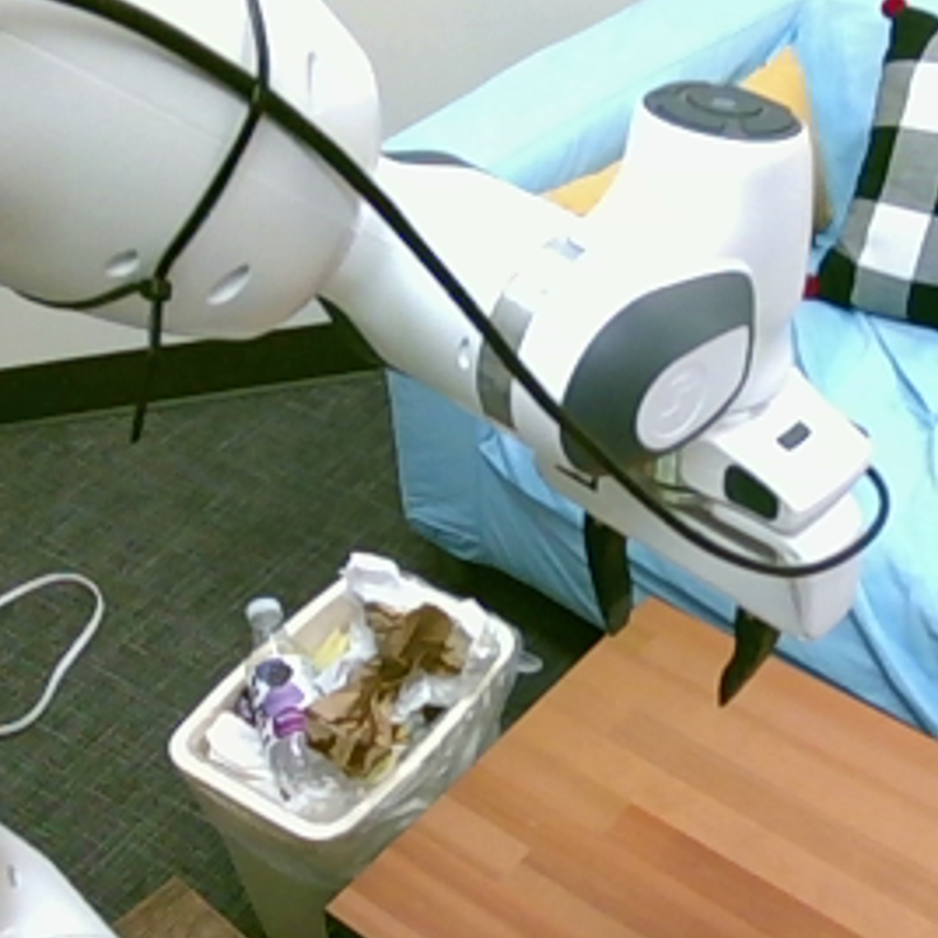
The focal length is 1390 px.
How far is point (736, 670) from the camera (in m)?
0.802
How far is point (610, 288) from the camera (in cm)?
56.2
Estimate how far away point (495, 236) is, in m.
0.591
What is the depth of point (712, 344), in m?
0.583
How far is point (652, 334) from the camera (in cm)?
56.1
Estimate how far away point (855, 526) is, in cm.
70.3
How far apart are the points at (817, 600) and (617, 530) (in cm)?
14.7
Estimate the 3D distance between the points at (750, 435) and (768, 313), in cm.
6.3
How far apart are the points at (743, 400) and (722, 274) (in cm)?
9.3
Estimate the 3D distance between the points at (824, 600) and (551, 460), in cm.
18.8
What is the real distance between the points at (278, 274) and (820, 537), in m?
0.368
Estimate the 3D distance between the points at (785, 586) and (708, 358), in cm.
16.9
